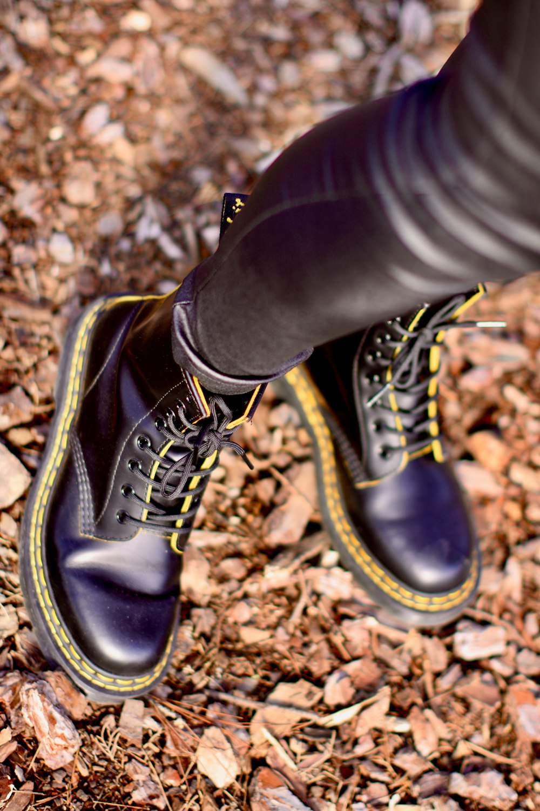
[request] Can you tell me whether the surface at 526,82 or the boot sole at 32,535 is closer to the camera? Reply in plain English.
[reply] In this photo, of the surface at 526,82 and the boot sole at 32,535, the one closer to the camera is the surface at 526,82.
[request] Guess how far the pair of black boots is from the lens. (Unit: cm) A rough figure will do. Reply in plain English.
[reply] The pair of black boots appears at a camera distance of 48 centimeters.
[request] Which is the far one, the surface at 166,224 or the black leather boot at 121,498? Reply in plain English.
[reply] In terms of distance to the camera, between the surface at 166,224 and the black leather boot at 121,498 the larger belongs to the surface at 166,224.
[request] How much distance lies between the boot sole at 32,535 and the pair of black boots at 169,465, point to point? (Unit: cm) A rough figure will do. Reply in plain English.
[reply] The vector from the boot sole at 32,535 to the pair of black boots at 169,465 has a length of 11 centimeters.
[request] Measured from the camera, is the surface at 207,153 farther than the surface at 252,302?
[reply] yes
